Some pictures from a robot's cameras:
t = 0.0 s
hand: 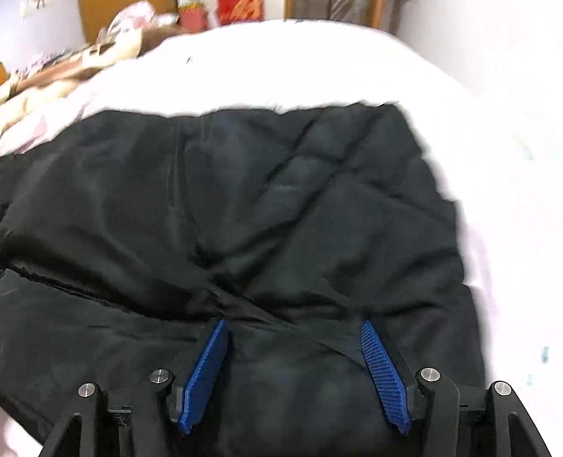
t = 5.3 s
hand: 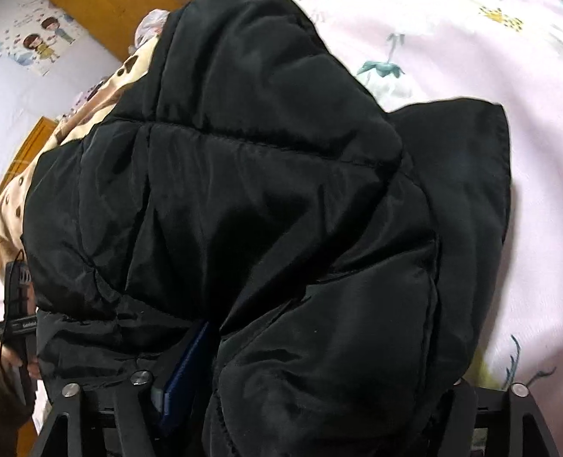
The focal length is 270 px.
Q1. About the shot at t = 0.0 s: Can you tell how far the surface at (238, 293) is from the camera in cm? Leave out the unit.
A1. 13

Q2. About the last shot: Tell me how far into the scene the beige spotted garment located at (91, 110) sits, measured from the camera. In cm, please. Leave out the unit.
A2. 71

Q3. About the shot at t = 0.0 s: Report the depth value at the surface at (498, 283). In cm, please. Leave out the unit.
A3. 14

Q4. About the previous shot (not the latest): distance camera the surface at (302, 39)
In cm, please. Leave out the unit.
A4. 60

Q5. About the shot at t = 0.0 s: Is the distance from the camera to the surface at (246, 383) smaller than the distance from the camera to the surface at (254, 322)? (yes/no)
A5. Yes.

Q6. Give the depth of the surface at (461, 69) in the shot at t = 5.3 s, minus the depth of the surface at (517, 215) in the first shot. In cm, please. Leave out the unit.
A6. -5

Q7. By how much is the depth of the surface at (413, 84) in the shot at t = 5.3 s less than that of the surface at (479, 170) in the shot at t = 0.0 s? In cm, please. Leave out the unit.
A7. 5

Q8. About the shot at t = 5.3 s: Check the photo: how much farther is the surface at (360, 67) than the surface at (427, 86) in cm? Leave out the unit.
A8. 4

